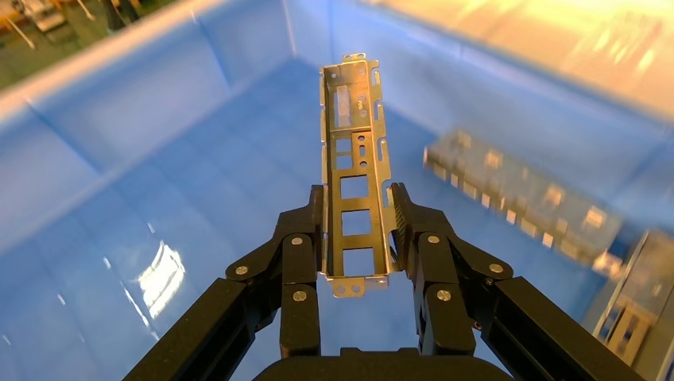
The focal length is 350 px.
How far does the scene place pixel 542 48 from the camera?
0.327 meters

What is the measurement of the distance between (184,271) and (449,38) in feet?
0.714

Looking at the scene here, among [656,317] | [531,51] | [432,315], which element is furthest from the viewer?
[531,51]

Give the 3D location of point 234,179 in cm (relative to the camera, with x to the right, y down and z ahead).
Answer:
(-7.5, -1.1, 25.2)

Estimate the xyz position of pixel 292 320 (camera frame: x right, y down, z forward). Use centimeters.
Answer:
(-1.1, 3.1, 8.6)

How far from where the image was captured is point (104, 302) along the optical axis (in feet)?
0.683

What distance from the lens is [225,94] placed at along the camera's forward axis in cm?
29.5

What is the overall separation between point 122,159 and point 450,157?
0.238 meters

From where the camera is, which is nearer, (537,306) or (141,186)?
(537,306)

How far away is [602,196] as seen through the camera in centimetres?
20.0

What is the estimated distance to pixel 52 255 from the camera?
0.749 feet

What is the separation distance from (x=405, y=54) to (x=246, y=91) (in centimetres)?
14.4

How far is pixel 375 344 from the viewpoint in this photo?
0.183 metres

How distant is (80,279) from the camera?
0.218 m

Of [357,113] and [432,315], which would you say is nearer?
[432,315]

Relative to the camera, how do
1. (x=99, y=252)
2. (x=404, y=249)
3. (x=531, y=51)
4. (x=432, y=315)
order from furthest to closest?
(x=531, y=51) > (x=99, y=252) > (x=404, y=249) > (x=432, y=315)

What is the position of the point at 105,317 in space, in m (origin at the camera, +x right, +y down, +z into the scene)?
(-0.138, 0.073, 0.203)

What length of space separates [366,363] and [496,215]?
178 millimetres

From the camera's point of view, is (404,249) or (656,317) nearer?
(404,249)

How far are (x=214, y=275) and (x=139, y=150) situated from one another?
12.4cm

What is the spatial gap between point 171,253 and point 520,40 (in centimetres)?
36.3

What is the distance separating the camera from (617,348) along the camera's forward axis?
17.1cm

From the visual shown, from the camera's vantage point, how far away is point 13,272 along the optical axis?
0.224m
